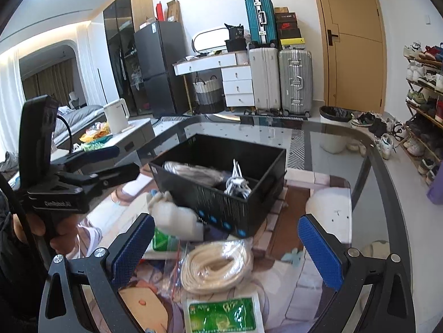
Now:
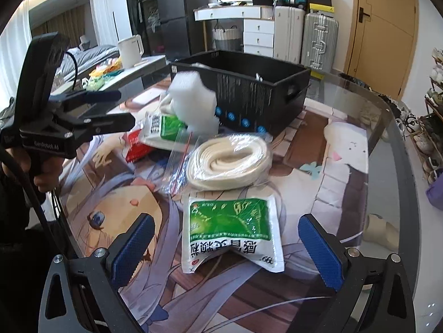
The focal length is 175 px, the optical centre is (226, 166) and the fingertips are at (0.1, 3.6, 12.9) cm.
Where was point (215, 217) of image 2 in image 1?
[209, 317]
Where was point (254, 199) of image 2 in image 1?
[240, 298]
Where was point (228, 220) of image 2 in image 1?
[219, 318]
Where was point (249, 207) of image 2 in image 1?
[236, 306]
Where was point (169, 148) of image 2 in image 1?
[163, 258]
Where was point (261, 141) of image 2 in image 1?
[241, 248]
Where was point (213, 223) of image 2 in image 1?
[208, 321]
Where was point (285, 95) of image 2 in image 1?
[260, 195]
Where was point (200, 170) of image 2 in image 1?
[192, 279]
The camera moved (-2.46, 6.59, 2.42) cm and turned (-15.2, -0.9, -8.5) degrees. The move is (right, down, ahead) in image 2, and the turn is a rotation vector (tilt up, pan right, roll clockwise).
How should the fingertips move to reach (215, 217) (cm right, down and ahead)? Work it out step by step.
In image 1: (209, 317)
Lens distortion: too large to triangulate
Depth by eye ≈ 13.4 cm
Right of the camera = (x - centre x) · depth / focal length = (215 - 226) · 13.4 / 175 = -0.8 cm
Down from the camera = (y - centre y) · depth / focal length = (217 - 166) · 13.4 / 175 = 3.9 cm
From the fingertips = (right, down, depth) - fingertips = (-0.8, 3.9, 13.4) - (0.1, 3.6, 12.9) = (-0.9, 0.3, 0.5) cm
Between the fingers? yes
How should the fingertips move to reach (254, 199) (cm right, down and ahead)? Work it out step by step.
In image 1: (240, 298)
Lens distortion: too large to triangulate
Depth by eye ≈ 14.7 cm
Right of the camera = (x - centre x) · depth / focal length = (254 - 226) · 14.7 / 175 = 2.4 cm
Down from the camera = (y - centre y) · depth / focal length = (199 - 166) · 14.7 / 175 = 2.8 cm
From the fingertips = (right, down, depth) - fingertips = (2.4, 2.8, 14.7) - (0.1, 3.6, 12.9) = (2.3, -0.8, 1.8) cm
Between the fingers? no
